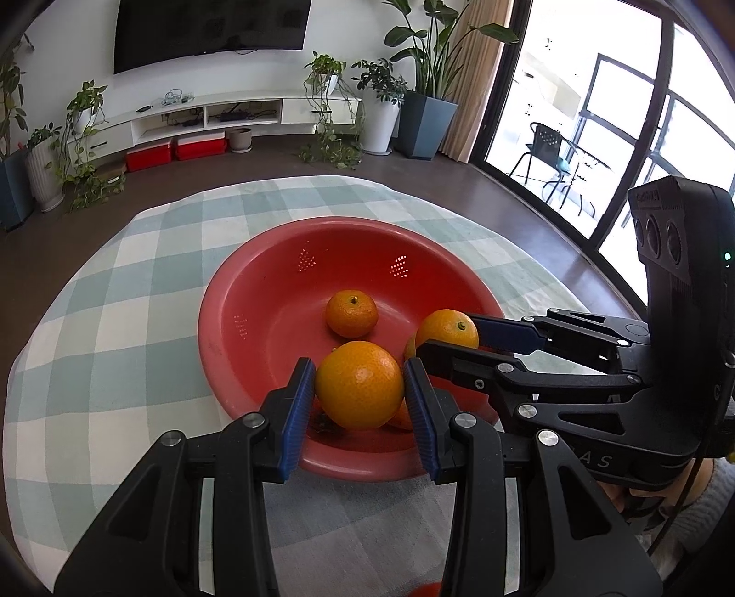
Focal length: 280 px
Estimate, in the real 3D scene, the distance from the red bowl near (257, 322) to pixel (539, 174). Roughly is fine. Tell me briefly.
Answer:
Straight line: 281 cm.
What depth does the camera see the small orange near (352, 313) at? Roughly is fine. Tell me briefly.
Answer:
Depth: 20 cm.
Tell me the distance from the viewpoint to pixel (282, 353). Roughly is fine. Tell me briefly.
Answer:
19 cm.
When you look at this photo, can you tell me which of the two, the red bowl near (257, 322) or pixel (360, 98), is positioned farther away from the camera that took it? Tell me briefly.
Answer:
My answer is pixel (360, 98).
How far off is pixel (360, 379) from whoever took this picture? Roughly is fine. Tell me briefly.
Answer:
Pixel (360, 379) sits about 10 cm away.
Where along the depth axis is pixel (166, 327), counting from the camera? Roughly is fine. Tell me briefly.
Answer:
Depth: 19 cm.
20 cm — is pixel (284, 211) closer than that to the camera? Return a boolean.
Answer:
False
